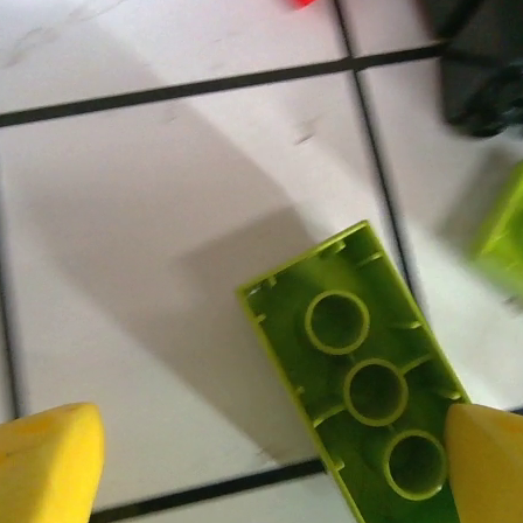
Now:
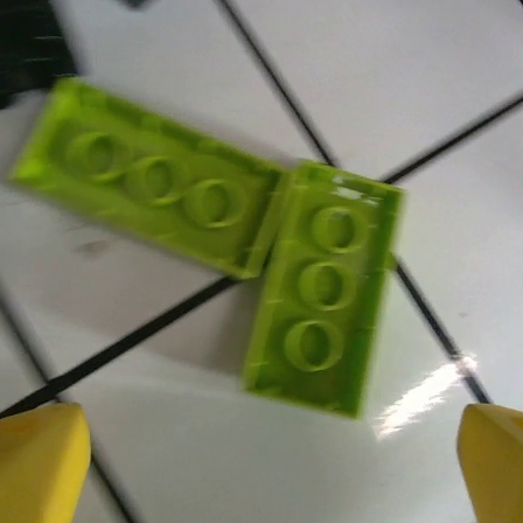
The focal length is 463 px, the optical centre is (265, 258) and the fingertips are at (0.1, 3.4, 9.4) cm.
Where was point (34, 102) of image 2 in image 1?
[501, 138]
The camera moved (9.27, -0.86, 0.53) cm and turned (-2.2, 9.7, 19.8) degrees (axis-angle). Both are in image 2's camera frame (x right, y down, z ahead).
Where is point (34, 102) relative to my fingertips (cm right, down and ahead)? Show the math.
In image 1: (501, 138)
Lens distortion: small
Without the rotation = (501, 138) rotated by (2.2, -9.7, -19.8) degrees = (360, 70)
Parallax in x = 360 - 34 = 326 px
Pixels from centre = 360 - 265 = 95 px
Depth = (focal length × move right - pixels from centre × move ahead) / parallax = (463 × 9.27 - 95 × 0.53) / 326 = (4292.01 - 50.35) / 326 = 4241.66 / 326 = 13.0 cm
Right of the camera = (x - centre x) × depth / focal length = (34 - 265) × 13.0 / 463 = -6.5 cm
Down from the camera = (y - centre y) × depth / focal length = (102 - 258) × 13.0 / 463 = -4.4 cm
From the fingertips = (right, down, depth) - fingertips = (-6.5, -4.4, 13.0) - (0.1, 3.4, 9.4) = (-6.6, -7.8, 3.6) cm
If I closed now, would that point be between the fingertips? no
